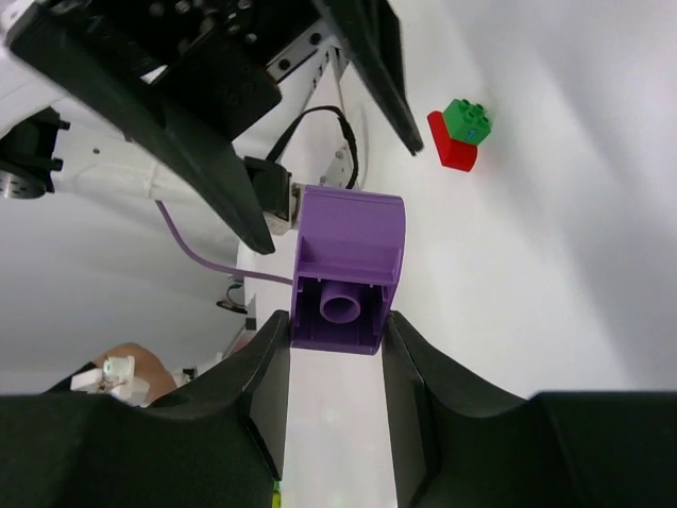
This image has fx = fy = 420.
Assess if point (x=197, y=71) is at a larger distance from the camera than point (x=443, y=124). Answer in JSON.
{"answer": false}
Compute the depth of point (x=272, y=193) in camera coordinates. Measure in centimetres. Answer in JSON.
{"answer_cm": 52.7}
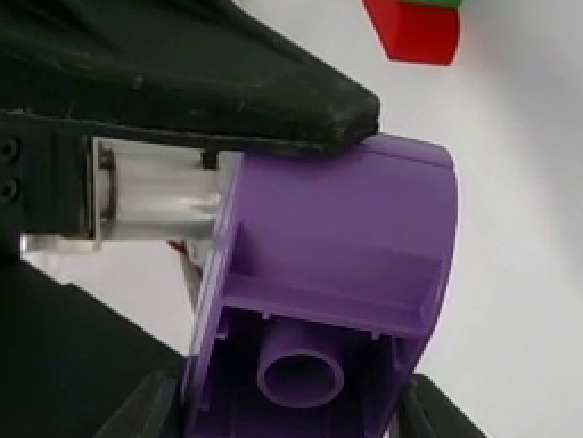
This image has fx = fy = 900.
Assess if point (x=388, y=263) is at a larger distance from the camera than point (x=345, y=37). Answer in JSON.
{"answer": false}
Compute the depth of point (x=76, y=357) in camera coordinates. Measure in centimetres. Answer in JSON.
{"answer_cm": 17.6}
